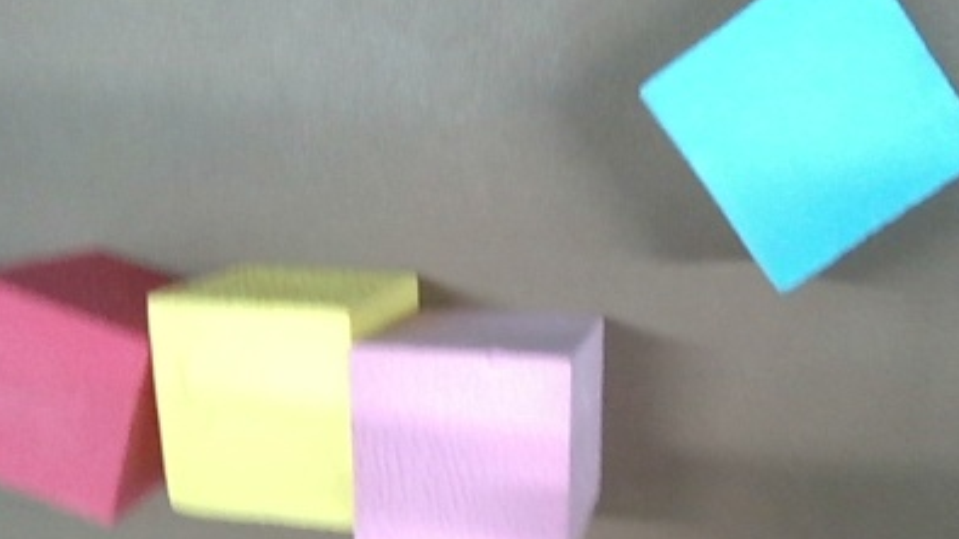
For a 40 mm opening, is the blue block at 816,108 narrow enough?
no
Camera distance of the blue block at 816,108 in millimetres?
221
